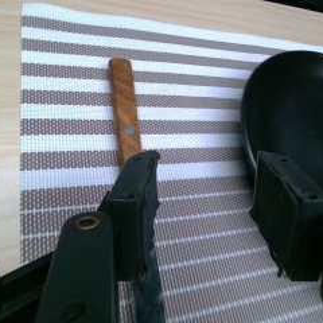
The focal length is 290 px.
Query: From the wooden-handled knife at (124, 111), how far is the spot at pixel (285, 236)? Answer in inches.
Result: About 5.2 inches.
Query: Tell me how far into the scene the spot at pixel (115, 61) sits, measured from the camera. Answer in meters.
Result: It's about 0.206 meters away.
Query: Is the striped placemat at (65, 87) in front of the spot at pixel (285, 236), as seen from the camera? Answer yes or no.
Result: no
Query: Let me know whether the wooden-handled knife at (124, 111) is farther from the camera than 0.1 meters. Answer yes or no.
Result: yes
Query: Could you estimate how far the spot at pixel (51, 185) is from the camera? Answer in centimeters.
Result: Roughly 16.2 centimeters from the viewpoint.
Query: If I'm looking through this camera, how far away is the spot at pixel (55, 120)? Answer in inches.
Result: It's about 7.1 inches away.
